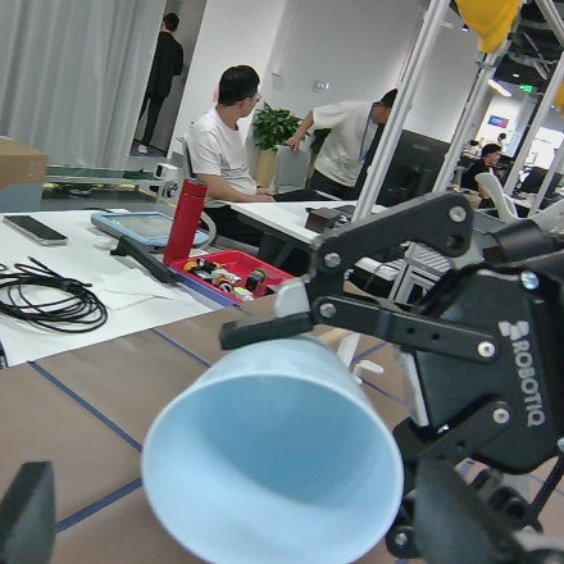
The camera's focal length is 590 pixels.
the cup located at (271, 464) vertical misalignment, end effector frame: 36 mm down.
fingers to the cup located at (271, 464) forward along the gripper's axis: 79 mm.
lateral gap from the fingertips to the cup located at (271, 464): 18 mm to the right.
